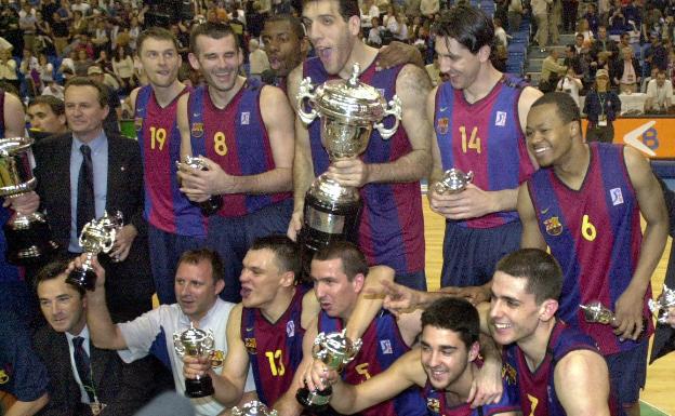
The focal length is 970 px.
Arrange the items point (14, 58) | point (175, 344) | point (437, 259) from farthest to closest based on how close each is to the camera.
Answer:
1. point (14, 58)
2. point (437, 259)
3. point (175, 344)

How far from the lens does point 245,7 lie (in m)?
18.7

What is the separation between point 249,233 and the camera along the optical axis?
4.84 metres

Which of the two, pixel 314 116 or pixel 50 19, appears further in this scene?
pixel 50 19

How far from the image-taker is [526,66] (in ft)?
54.7

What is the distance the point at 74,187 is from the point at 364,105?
2044 millimetres

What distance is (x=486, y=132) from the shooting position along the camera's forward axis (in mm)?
4133

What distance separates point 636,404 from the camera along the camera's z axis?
4125mm

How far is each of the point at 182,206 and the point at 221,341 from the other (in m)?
0.74

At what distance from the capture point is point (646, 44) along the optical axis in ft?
53.7

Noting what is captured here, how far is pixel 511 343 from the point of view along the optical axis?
3607 mm

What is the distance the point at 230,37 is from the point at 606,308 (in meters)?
2.11

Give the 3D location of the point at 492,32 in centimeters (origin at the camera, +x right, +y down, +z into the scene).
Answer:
(65, -74, 407)

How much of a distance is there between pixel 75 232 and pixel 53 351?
63 cm

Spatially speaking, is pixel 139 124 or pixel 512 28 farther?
pixel 512 28

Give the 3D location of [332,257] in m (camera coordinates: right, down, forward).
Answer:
(-0.02, 0.21, 4.08)

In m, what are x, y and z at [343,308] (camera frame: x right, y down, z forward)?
(0.03, 0.44, 4.21)

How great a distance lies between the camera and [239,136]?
4.69m

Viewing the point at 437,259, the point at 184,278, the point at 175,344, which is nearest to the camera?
the point at 175,344

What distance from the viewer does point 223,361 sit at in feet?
15.4

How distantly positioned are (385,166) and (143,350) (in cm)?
184

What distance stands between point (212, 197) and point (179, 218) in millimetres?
631

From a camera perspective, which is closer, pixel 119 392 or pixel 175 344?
pixel 175 344
